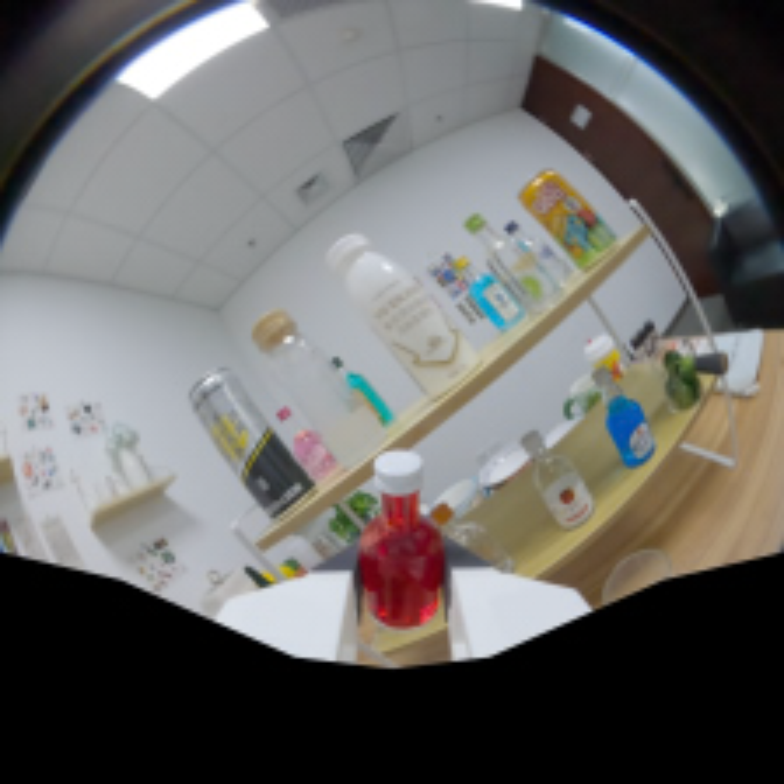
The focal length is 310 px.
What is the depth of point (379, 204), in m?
1.991
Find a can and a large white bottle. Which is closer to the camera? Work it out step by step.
Can: pixel (236, 425), depth ≈ 23.6 cm
Large white bottle: pixel (400, 313), depth ≈ 21.3 cm
Comparison: 21.3 < 23.6
Closer: large white bottle
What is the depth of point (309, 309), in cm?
209.0
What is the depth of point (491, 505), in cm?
36.8
